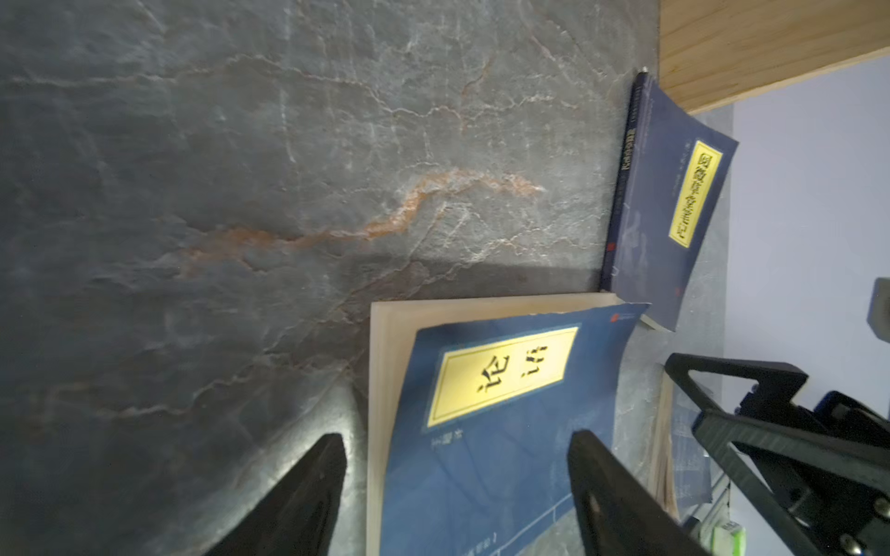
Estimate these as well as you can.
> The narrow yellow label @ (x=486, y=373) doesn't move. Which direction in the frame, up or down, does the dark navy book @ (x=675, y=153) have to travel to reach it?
down
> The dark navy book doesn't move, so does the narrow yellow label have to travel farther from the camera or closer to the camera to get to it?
farther
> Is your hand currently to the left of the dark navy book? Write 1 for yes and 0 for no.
1
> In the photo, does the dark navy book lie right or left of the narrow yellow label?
right
